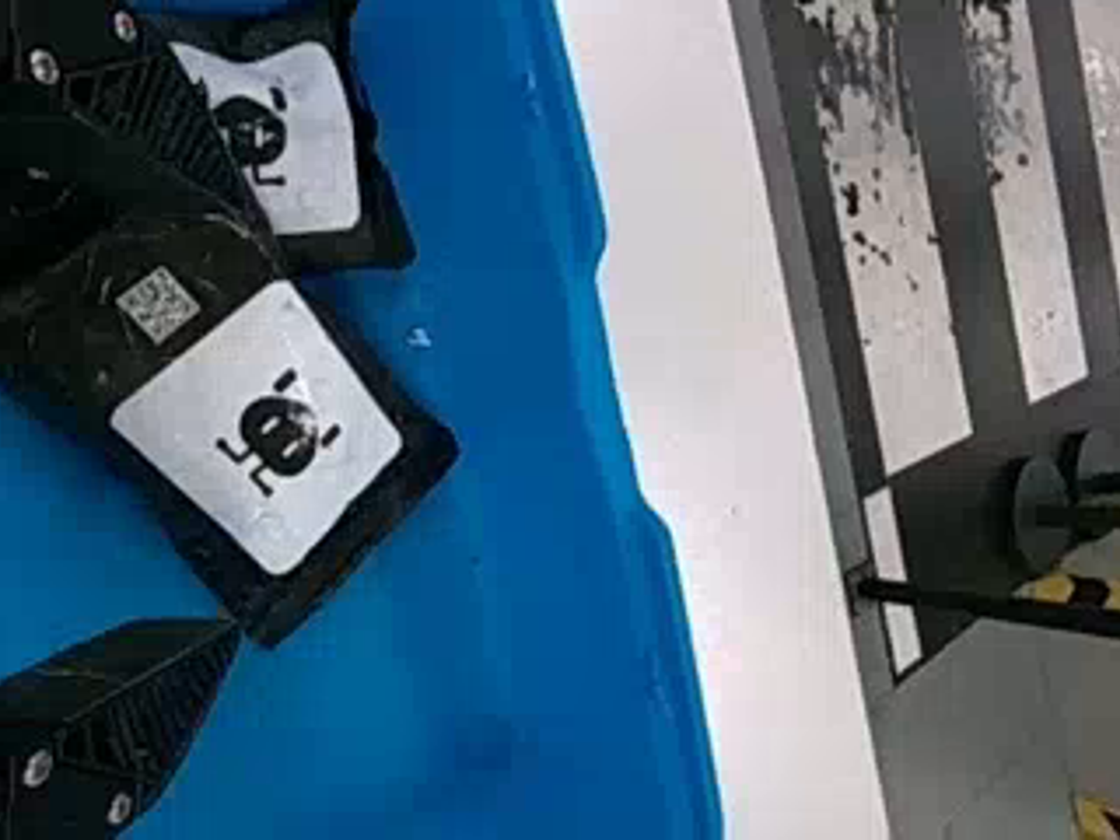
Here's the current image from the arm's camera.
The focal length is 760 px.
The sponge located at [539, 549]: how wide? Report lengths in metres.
No sponge visible
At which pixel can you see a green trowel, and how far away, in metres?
No green trowel in this image
